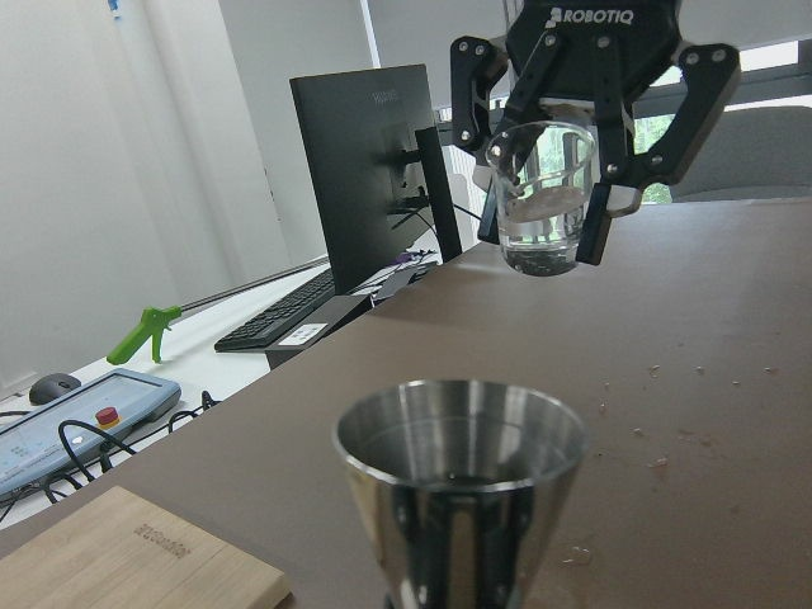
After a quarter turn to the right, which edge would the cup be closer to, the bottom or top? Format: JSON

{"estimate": "bottom"}

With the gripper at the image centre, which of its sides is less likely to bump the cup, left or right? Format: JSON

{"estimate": "left"}

